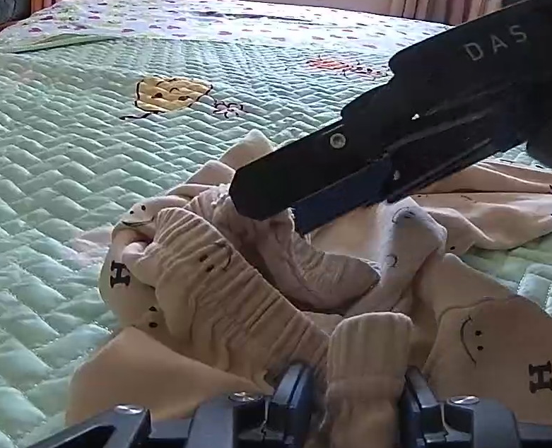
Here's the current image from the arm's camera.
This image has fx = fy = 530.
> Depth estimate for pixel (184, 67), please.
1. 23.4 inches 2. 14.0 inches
1. 23.4 inches
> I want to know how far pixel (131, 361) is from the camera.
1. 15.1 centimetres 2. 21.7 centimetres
1. 15.1 centimetres
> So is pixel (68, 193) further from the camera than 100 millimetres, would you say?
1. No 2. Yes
2. Yes
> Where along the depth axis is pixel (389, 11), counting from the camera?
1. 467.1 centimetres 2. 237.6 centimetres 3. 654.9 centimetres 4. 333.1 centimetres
2. 237.6 centimetres
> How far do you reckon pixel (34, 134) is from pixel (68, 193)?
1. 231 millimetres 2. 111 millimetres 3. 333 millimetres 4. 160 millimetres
2. 111 millimetres
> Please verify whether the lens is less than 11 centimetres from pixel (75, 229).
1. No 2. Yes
1. No
